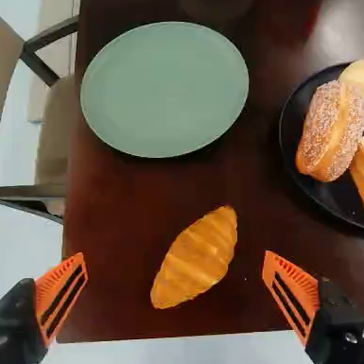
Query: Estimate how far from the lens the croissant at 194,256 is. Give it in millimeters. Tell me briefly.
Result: The depth of the croissant at 194,256 is 243 mm.
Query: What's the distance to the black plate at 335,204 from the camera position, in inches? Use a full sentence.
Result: The black plate at 335,204 is at a depth of 11.2 in.
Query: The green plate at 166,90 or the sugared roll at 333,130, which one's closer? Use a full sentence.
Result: Of the two, the sugared roll at 333,130 and the green plate at 166,90, the one nearest the camera is the sugared roll.
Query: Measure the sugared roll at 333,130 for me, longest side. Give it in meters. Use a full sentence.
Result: The true length of the sugared roll at 333,130, not its pixel size, is 0.130 m.
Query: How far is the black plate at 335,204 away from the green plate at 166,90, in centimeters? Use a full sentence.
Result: In the real scene, the black plate at 335,204 and the green plate at 166,90 are separated by 29.3 cm, point to point.
